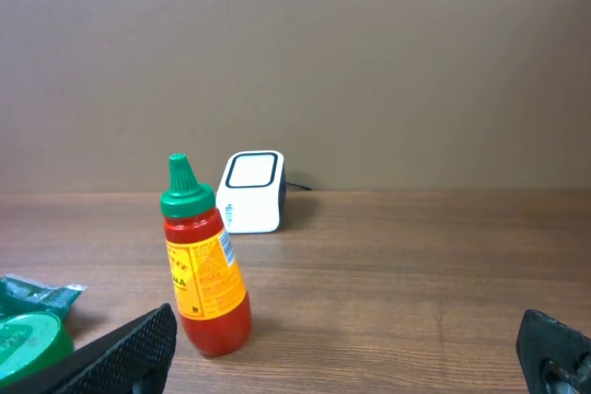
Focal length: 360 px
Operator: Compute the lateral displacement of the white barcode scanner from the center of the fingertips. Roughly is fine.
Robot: 14cm left
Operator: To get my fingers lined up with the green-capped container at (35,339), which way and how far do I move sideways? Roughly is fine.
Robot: 21cm left
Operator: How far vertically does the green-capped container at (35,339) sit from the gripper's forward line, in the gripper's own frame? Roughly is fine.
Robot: 12cm down
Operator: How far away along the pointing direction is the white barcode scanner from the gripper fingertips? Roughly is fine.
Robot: 40cm
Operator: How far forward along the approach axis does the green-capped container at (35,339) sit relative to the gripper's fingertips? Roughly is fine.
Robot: 10cm
